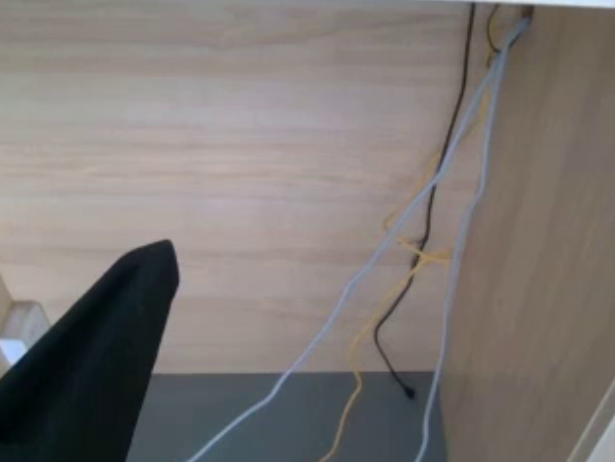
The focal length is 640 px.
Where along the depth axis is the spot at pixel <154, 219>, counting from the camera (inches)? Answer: 41.6
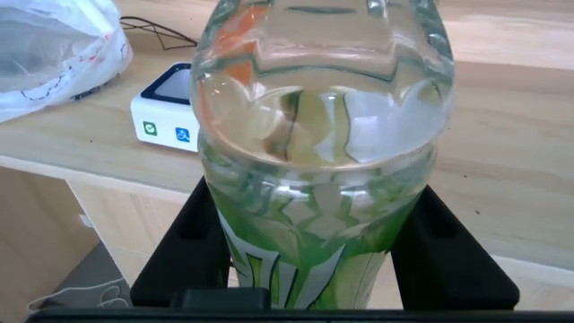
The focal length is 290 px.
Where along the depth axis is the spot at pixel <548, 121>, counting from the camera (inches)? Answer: 16.6
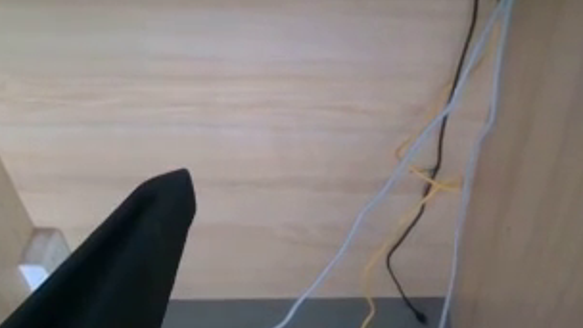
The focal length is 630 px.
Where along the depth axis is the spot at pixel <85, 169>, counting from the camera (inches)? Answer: 43.6
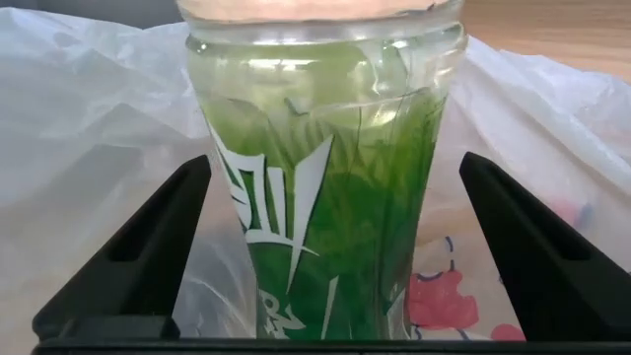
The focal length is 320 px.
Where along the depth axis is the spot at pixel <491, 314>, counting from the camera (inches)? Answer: 7.0
